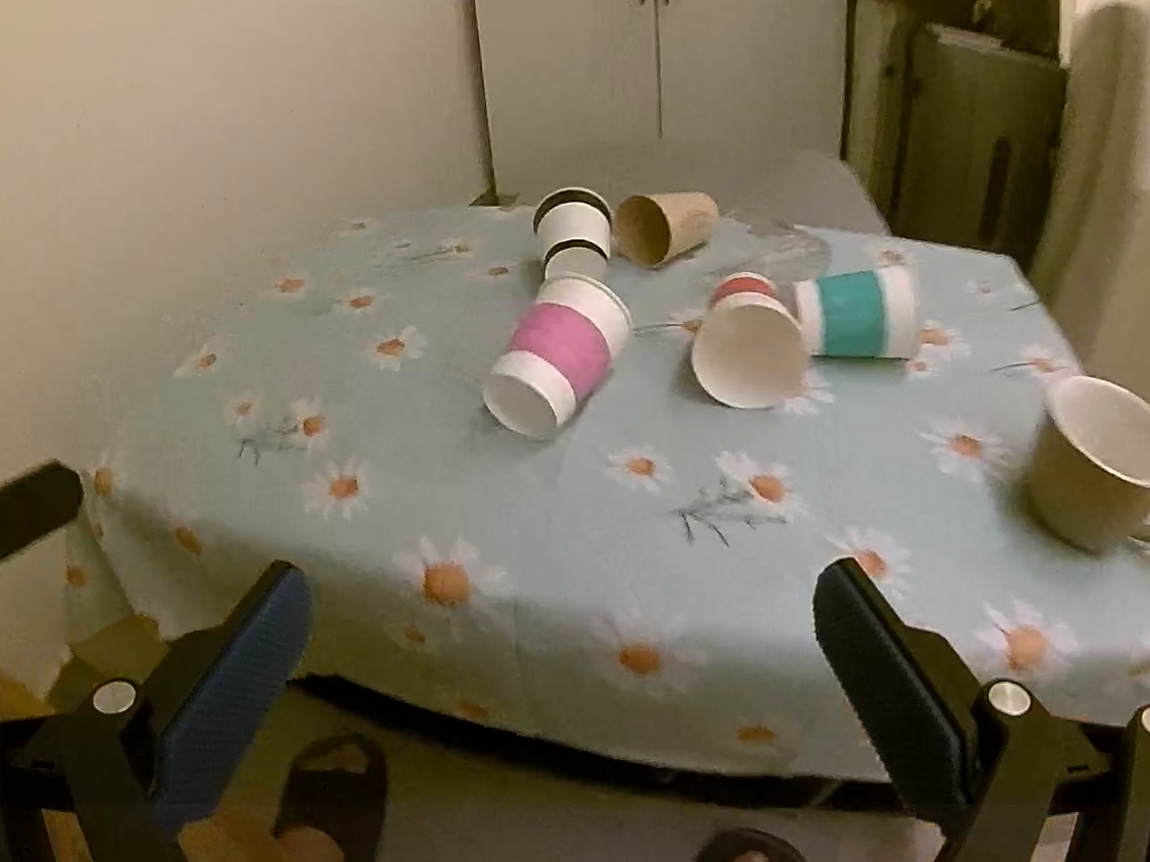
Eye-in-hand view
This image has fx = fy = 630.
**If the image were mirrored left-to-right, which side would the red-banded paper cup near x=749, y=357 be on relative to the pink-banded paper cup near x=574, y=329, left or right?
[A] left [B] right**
A

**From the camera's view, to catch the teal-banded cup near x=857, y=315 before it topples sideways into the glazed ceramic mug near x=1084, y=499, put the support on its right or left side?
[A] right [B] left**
A

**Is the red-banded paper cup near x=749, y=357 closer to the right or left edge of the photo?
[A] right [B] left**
A

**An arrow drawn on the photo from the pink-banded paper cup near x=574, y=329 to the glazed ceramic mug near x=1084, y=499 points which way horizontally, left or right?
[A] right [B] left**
A

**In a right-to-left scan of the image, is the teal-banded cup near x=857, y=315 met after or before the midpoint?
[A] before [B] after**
A

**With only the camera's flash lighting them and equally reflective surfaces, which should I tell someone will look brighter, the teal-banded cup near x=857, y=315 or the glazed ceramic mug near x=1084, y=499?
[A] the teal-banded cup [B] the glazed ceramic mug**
B

